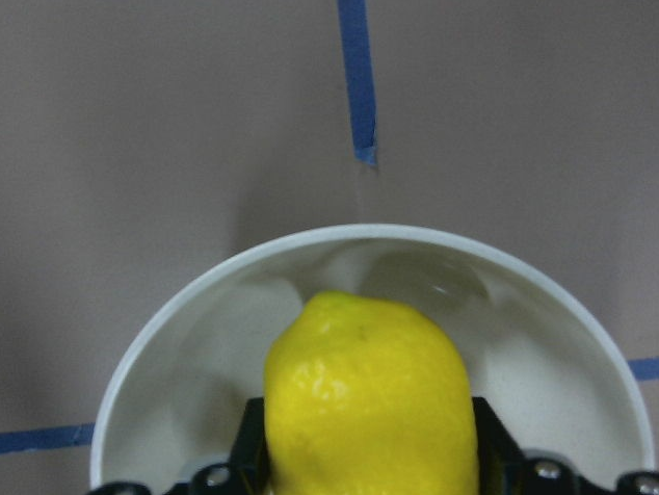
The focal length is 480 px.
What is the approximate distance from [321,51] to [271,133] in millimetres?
35

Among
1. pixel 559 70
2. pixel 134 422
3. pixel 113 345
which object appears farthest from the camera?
pixel 113 345

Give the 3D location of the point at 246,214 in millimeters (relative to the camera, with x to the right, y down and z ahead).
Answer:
(-33, -13, 191)

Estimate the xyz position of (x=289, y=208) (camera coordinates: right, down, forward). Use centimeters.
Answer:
(-1.6, -1.5, 19.0)

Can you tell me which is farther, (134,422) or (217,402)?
(217,402)

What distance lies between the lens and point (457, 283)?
0.19 m

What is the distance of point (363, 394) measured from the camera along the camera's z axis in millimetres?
133

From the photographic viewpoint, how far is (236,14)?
177mm

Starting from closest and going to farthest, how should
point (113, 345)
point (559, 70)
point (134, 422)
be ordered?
point (134, 422), point (559, 70), point (113, 345)

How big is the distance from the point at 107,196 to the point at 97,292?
0.04 m

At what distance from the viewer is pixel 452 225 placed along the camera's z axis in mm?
188

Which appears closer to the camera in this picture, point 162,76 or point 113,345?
point 162,76

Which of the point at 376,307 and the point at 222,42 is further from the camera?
the point at 222,42

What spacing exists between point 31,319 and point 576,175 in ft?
0.75

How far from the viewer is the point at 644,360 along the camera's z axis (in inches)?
7.77

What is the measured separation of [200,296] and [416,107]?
0.341ft

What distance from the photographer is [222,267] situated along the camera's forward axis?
0.15 meters

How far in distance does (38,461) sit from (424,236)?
0.651 feet

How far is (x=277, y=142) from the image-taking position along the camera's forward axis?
18.5 cm

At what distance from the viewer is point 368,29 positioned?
17.6 cm

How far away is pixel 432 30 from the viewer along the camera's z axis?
17.5 centimetres

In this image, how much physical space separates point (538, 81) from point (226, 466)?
0.540ft

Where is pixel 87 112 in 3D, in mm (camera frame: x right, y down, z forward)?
(-93, -52, 186)
